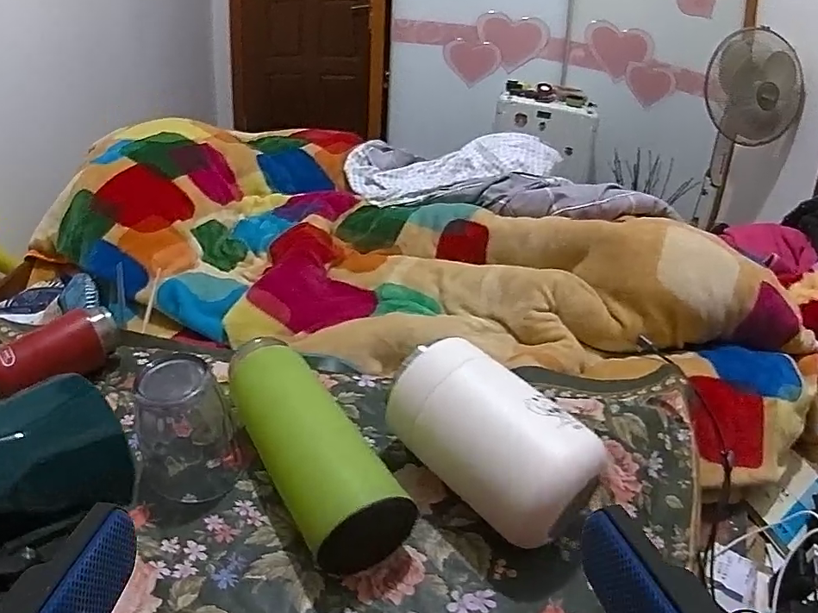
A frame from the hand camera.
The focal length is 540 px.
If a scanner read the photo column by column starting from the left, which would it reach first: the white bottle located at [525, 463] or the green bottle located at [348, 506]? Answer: the green bottle
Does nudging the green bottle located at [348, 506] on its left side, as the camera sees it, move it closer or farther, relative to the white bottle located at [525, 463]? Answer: closer
